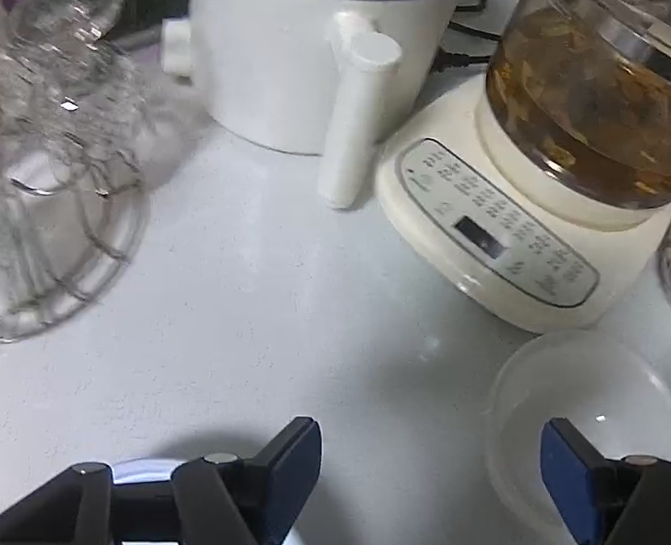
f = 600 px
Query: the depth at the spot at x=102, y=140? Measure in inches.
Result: 11.7in
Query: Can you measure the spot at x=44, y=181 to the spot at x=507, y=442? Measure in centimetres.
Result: 26.7cm
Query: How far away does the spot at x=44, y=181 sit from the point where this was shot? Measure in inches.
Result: 10.6in
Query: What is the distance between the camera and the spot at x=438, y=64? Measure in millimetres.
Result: 438mm
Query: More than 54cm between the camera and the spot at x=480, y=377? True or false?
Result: False
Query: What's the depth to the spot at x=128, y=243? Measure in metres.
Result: 0.342m
